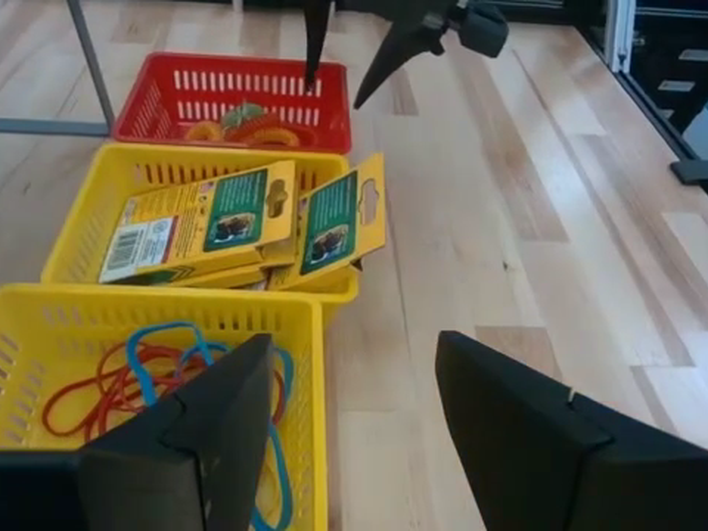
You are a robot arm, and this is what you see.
From the camera's viewpoint, the farther of point 441,31 and point 95,484 is point 441,31.
The distance separating point 692,179 and point 441,31 is roughly 26.0 cm.
Point 99,81 sits 34.8 cm from the camera.
Looking at point 99,55 and point 460,255, what sits nearer the lens is point 460,255.
The camera sees point 692,179 at a depth of 42.1 cm.
distance from point 99,55 to point 460,255 is roughly 40.2 cm
Straight-line distance, point 95,484 to point 99,81: 39.1 cm.
